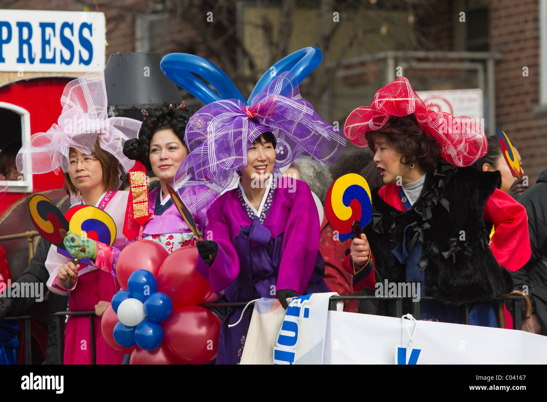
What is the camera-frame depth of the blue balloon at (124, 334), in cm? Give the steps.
Edges: (121, 321), (121, 346)
True size across the line of sight ~ 12.2 cm
Apparent size = 346 - 321 = 25 px
Focal length ~ 680 px
Distance from the camera = focal length * true size / apparent size = 680 * 12.2 / 25 = 331.8 cm
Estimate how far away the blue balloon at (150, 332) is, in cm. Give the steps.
Edges: (148, 319), (148, 350)
True size across the line of sight ~ 15.5 cm
Apparent size = 350 - 319 = 31 px
Distance from the camera = focal length * true size / apparent size = 680 * 15.5 / 31 = 340.0 cm
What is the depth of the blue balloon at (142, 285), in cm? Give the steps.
Edges: (142, 269), (142, 302)
True size across the line of sight ~ 16.5 cm
Apparent size = 302 - 269 = 33 px
Distance from the camera = focal length * true size / apparent size = 680 * 16.5 / 33 = 340.0 cm
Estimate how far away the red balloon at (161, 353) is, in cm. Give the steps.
Edges: (129, 363), (185, 363)
True size across the line of sight ~ 28.4 cm
Apparent size = 185 - 129 = 56 px
Distance from the camera = focal length * true size / apparent size = 680 * 28.4 / 56 = 344.9 cm
